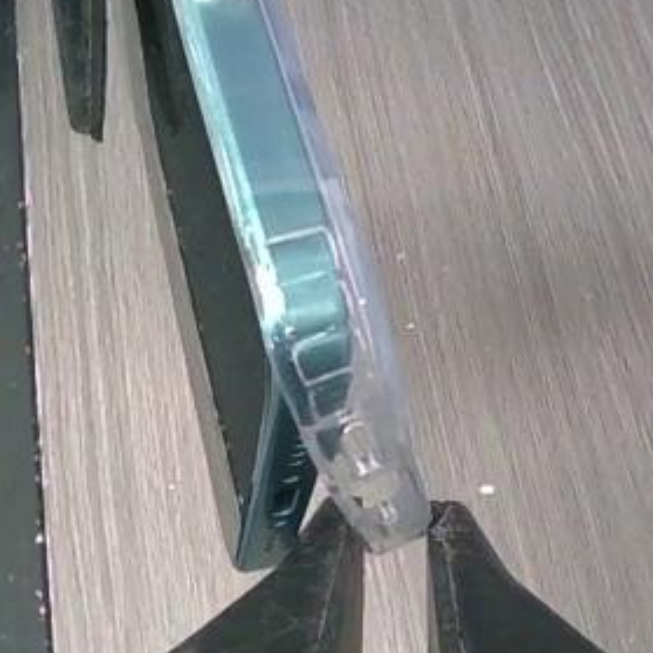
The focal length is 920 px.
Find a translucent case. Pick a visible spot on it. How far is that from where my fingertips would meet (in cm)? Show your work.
Where the fingertips would meet: at (396, 524), depth ≈ 14.9 cm
Translucent case: at (324, 321), depth ≈ 9.2 cm
Forward = object depth − fingertip depth = 9.2 − 14.9 = -5.7 cm
Right of the fingertips ≈ -0.6 cm
Down from the fingertips ≈ -2.7 cm
Distance = √(forward² + right² + down²) = √((-5.7)² + (-0.6)² + (-2.7)²) = 6.3 cm
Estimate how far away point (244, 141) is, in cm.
9.3
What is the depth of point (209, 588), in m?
0.378
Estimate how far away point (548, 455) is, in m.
0.380
